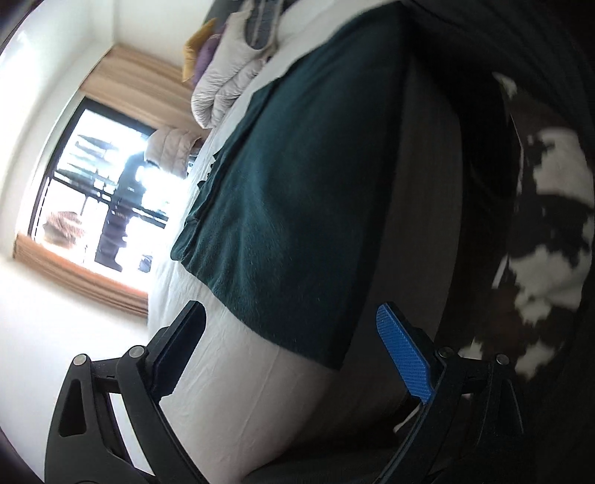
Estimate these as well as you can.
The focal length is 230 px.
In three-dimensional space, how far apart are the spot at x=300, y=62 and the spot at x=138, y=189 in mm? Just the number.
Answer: 3475
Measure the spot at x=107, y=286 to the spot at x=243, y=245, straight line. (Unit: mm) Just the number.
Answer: 2519
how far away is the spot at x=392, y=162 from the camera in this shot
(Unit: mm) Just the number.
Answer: 150
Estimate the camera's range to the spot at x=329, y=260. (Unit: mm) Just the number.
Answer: 150
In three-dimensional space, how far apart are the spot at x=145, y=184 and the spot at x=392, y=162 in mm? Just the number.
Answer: 3775
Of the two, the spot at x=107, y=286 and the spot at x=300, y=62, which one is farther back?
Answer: spot at x=107, y=286
